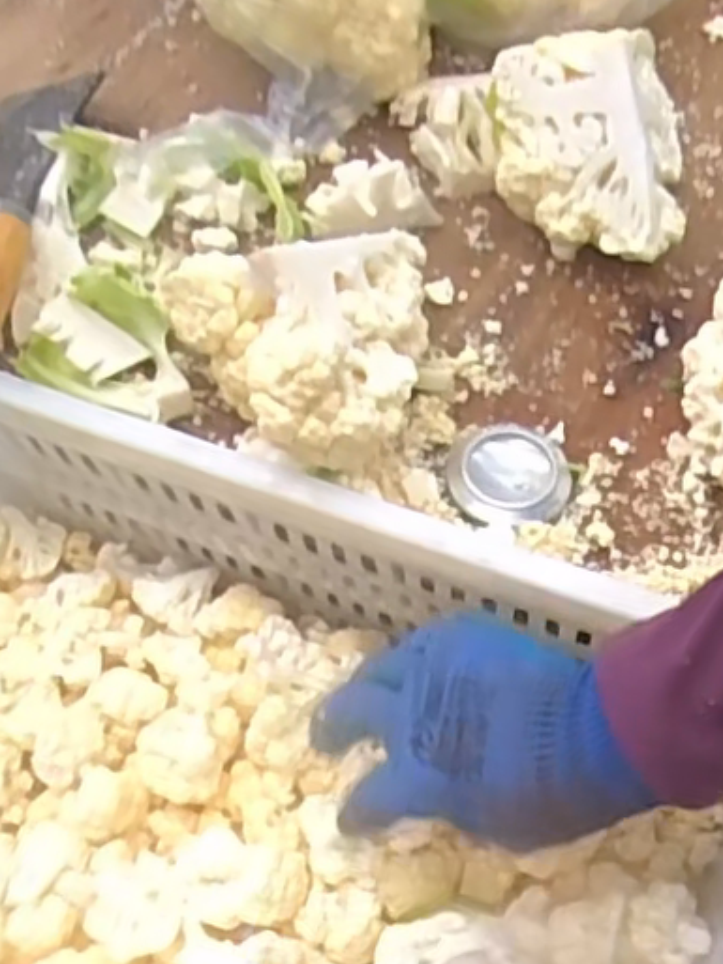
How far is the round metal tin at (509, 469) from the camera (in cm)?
54.4
